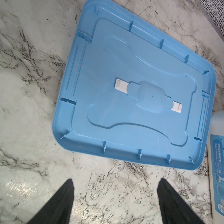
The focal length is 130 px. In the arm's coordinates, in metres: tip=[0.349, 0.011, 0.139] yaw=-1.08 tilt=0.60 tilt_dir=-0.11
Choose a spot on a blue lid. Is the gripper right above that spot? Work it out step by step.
Blue lid: at (134, 97)
Going straight down, the gripper lands at: (86, 148)
Error right in the picture ≈ 0.090 m
Error up in the picture ≈ 0.086 m
Picture right, in the arm's axes = (cos(yaw), sin(yaw)) = (cos(-1.08), sin(-1.08)) = (0.471, -0.882)
Picture up, in the arm's axes = (-sin(yaw), cos(yaw)) = (0.882, 0.471)
Move = error right × picture right + error up × picture up = 0.090 × (0.471, -0.882) + 0.086 × (0.882, 0.471) = (0.118, -0.039) m
Target = tip + move = (0.349, 0.011) + (0.118, -0.039) = (0.467, -0.028) m
Length of the move = √(0.118² + (-0.039)²) = 0.124 m
Lined up (within 0.02 m)? 0.124 ≥ 0.02, so no
